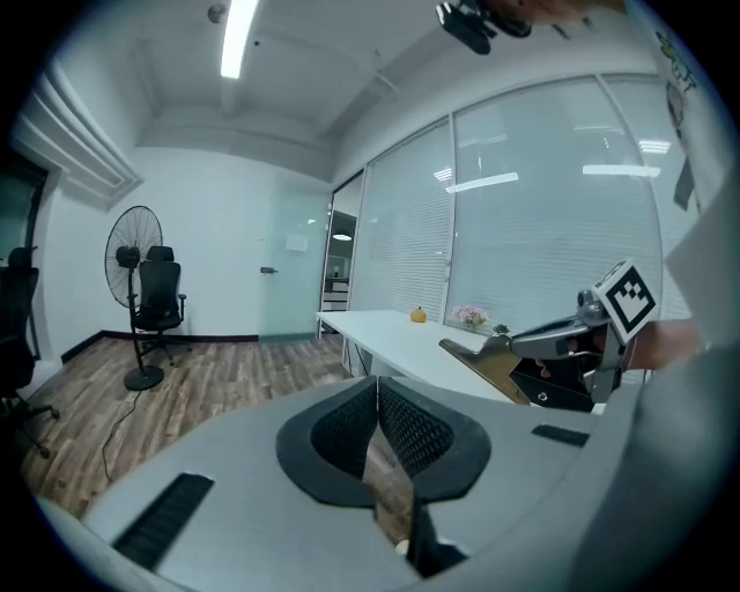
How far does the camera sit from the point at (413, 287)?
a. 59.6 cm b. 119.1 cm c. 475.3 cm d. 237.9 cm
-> b
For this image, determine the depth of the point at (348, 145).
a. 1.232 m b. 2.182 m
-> b
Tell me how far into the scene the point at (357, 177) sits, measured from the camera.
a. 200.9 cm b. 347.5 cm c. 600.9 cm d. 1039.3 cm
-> a
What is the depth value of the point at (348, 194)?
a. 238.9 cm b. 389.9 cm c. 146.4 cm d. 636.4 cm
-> a
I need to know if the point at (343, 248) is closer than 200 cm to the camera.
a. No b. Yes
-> a
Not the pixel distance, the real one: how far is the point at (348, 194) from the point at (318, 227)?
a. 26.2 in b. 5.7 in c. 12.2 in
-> a
